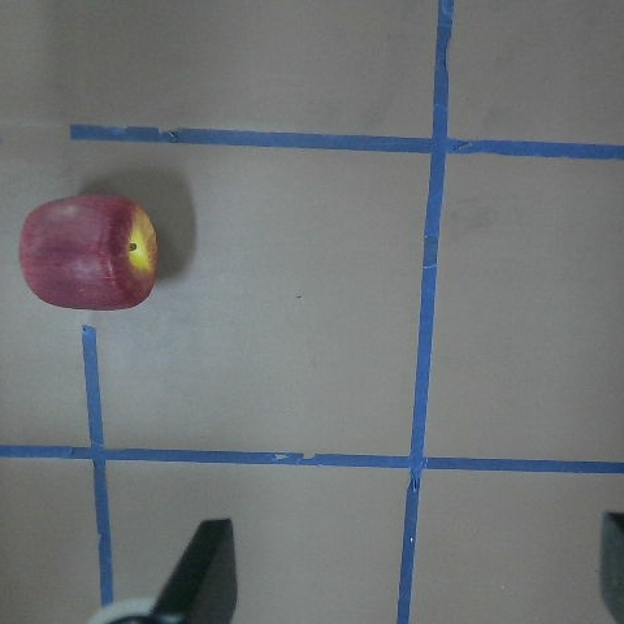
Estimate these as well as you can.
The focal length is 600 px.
Query: Homework: given the wrist camera view, must the robot's hand move up or down to point directly at the apple?
A. up
B. down
Result: A. up
Query: Estimate the left/right move needed to align the gripper with the apple.
A. left: 17.9 cm
B. right: 17.9 cm
Result: A. left: 17.9 cm
Query: What's the approach distance from the fingertips to the apple?
A. 20.6 cm
B. 30.2 cm
C. 14.1 cm
D. 44.1 cm
Result: A. 20.6 cm
